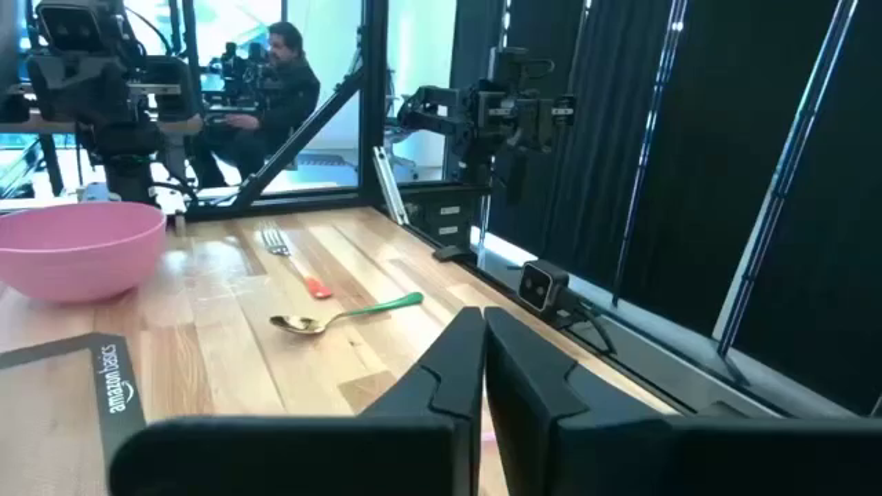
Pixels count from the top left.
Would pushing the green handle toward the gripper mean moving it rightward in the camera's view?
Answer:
yes
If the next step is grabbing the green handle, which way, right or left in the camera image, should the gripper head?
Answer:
left
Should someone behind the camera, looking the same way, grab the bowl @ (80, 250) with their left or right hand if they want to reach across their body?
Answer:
right
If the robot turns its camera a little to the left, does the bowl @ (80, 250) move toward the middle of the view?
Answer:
yes
